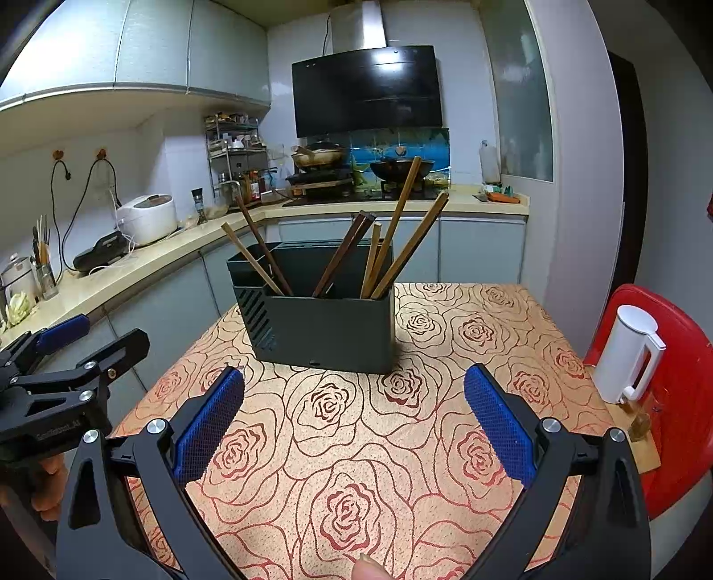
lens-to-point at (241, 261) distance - 323 millimeters
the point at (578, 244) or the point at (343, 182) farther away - The point at (343, 182)
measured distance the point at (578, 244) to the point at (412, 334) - 744 millimeters
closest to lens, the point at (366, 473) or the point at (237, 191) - The point at (366, 473)
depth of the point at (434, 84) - 1117 millimeters
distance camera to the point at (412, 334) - 429 millimeters
